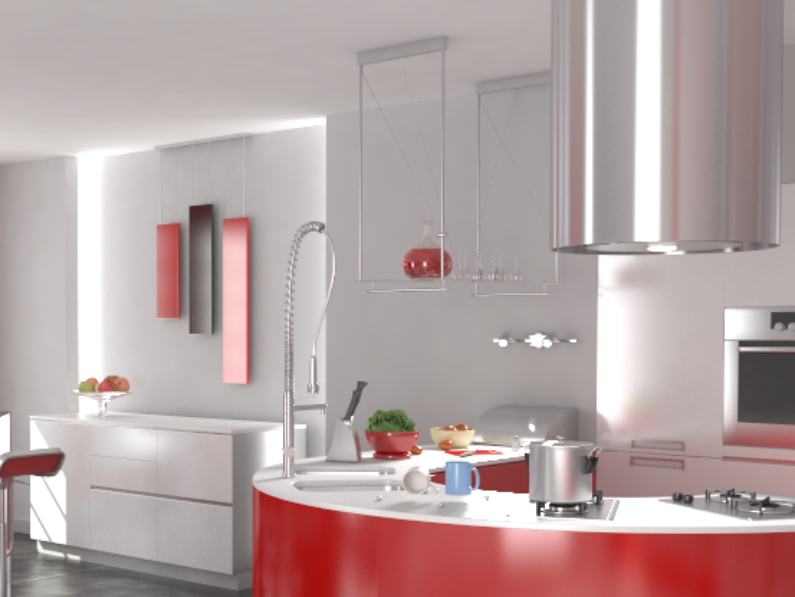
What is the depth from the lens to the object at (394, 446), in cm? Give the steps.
Opposite edges: (364, 433), (419, 434)
True span across the view ≈ 22.9 cm
Apparent span = √((419 − 364)² + (434 − 433)²) = 55 px
Focal length ≈ 1270 px
Depth = focal length × true span ÷ apparent span = 1270 × 22.9 ÷ 55 = 528.8 cm
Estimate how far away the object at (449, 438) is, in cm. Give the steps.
Opposite edges: (432, 439), (474, 434)
True span across the view ≈ 19.3 cm
Apparent span = √((474 − 432)² + (439 − 434)²) = 42 px
Depth = focal length × true span ÷ apparent span = 1270 × 19.3 ÷ 42 = 583.6 cm
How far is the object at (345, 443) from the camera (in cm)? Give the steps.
Opposite edges: (342, 419), (342, 462)
True span across the view ≈ 17.4 cm
Apparent span = 462 − 419 = 43 px
Depth = focal length × true span ÷ apparent span = 1270 × 17.4 ÷ 43 = 513.9 cm
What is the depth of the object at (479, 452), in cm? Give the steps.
Opposite edges: (448, 453), (503, 450)
True span across the view ≈ 24.3 cm
Apparent span = √((503 − 448)² + (453 − 450)²) = 55 px
Depth = focal length × true span ÷ apparent span = 1270 × 24.3 ÷ 55 = 561.1 cm
